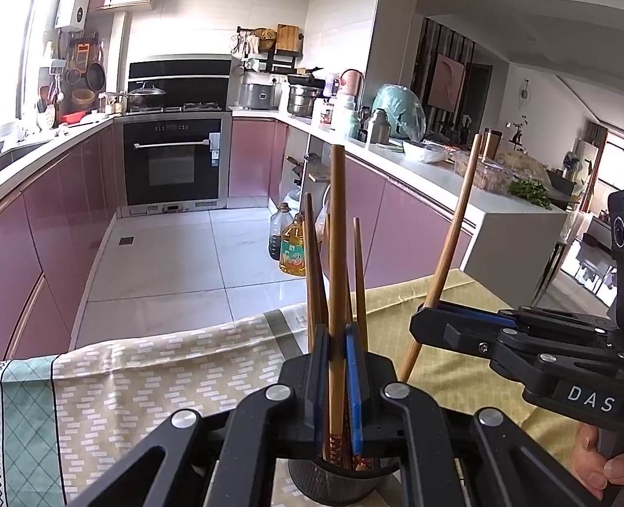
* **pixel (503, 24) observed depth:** 7.2 feet
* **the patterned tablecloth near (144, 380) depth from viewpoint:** 0.9 feet
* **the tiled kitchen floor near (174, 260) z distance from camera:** 5.6 feet
